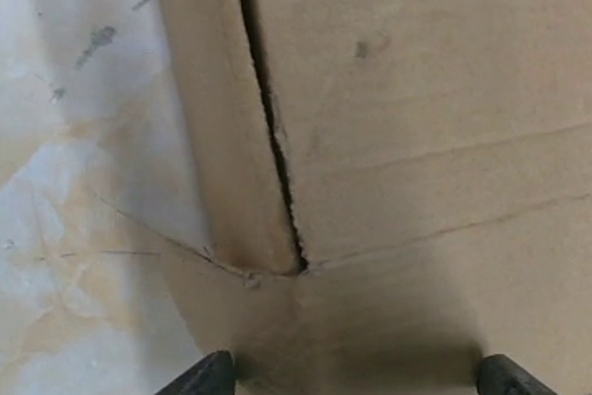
Query: How far forward until the jaws are level with the cardboard located at (569, 141)? No need to be exact. Reply in plain English.
Result: 4 centimetres ahead.
Query: Which way must you shift to be aligned with the cardboard located at (569, 141): left or right? Reply in plain English.
Result: Right!
